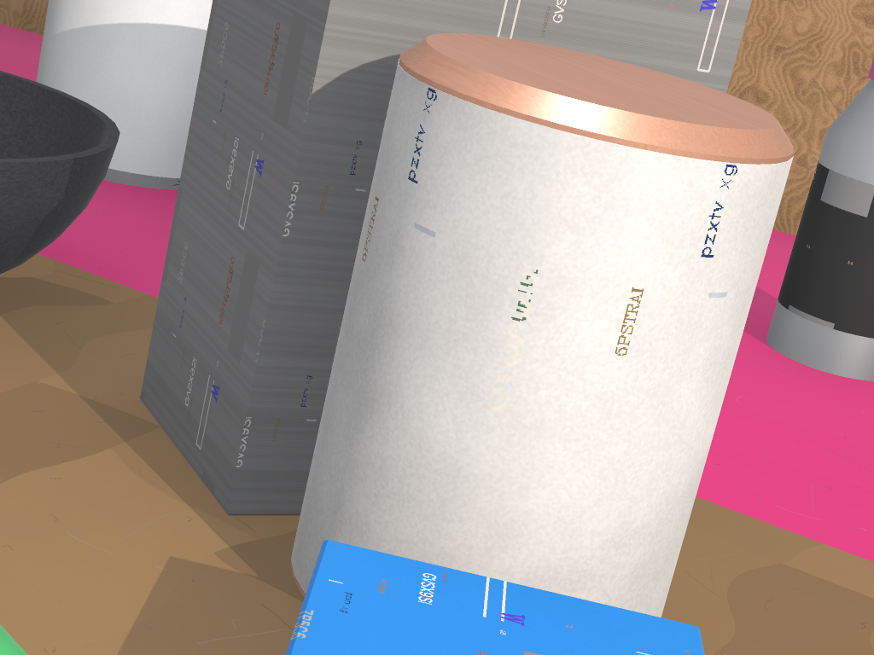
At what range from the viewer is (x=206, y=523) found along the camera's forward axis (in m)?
0.360

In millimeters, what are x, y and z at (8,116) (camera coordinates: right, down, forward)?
(-126, -62, 508)

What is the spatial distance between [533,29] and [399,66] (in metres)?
0.054

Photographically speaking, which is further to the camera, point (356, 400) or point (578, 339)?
point (356, 400)

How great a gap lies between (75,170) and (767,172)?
201mm

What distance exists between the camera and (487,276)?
29.2cm

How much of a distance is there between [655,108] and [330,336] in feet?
0.317

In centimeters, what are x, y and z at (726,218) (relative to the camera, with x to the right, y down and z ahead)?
(4.9, -1.9, 29.4)

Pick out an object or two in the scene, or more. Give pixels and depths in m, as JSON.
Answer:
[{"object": "can", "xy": [542, 318], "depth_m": 0.291}]

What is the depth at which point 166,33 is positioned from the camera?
59.2cm

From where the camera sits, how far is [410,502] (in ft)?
1.005

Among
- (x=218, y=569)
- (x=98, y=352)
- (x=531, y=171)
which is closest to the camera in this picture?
(x=531, y=171)

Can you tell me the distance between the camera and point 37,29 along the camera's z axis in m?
0.855

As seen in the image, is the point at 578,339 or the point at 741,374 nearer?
the point at 578,339

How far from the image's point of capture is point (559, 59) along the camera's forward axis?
0.329m

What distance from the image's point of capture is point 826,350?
0.579 meters

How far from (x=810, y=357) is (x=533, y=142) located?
0.320m

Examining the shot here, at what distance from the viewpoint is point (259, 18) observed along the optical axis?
1.195 ft
